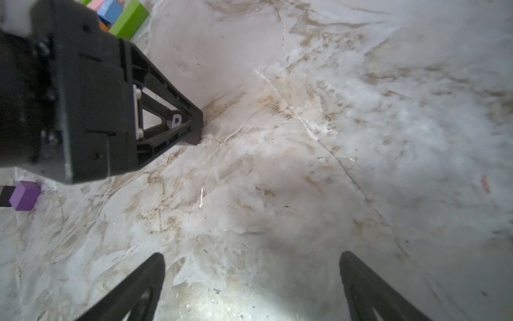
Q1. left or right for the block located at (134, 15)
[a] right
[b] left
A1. b

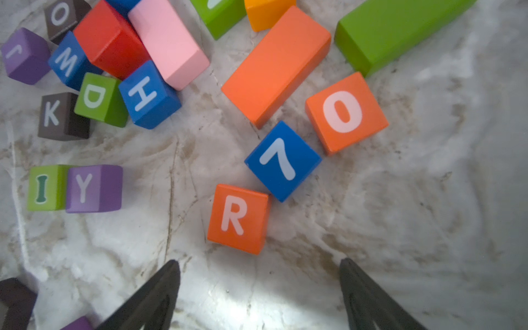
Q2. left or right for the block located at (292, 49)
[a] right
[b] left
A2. a

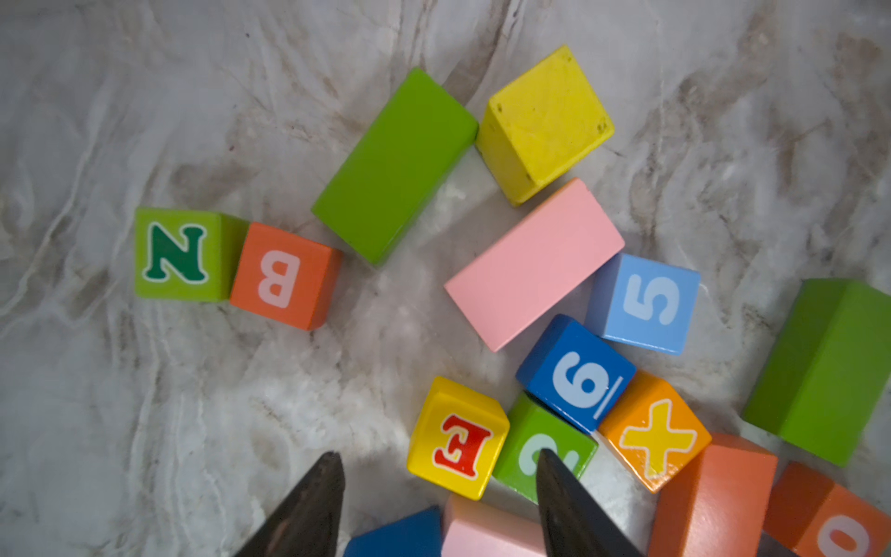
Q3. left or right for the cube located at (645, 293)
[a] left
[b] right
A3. b

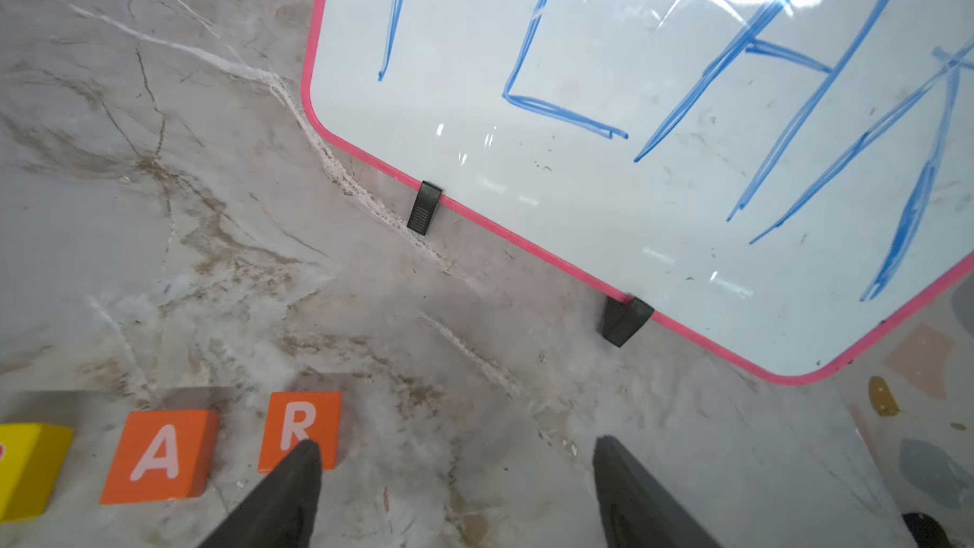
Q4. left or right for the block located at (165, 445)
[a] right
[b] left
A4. b

